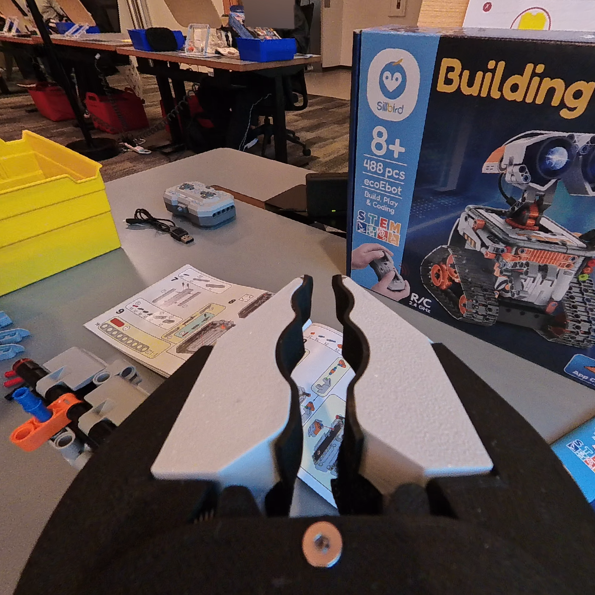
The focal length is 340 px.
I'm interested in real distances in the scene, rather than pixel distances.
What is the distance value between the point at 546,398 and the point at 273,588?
295mm

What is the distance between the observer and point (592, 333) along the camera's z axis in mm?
234

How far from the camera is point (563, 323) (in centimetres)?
24.5

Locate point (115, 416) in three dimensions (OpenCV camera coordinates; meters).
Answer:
(-0.070, 0.047, 0.139)

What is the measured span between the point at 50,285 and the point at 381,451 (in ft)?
1.457

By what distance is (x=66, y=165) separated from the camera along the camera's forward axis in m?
0.459

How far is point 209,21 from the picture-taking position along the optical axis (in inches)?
83.73

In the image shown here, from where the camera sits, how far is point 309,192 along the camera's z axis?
1.599 ft

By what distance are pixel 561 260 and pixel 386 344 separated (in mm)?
211

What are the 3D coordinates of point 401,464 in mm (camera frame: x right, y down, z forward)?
(20, 32, 63)

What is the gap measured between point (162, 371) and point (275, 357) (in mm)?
217

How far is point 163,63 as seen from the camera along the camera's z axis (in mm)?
2515

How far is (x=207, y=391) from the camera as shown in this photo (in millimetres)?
83

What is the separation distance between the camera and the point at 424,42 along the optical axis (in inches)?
8.57

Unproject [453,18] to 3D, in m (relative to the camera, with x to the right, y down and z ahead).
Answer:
(0.138, -0.244, 0.295)

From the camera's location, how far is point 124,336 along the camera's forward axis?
1.084 ft

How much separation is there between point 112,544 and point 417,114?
0.279 meters

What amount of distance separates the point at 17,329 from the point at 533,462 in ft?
1.327
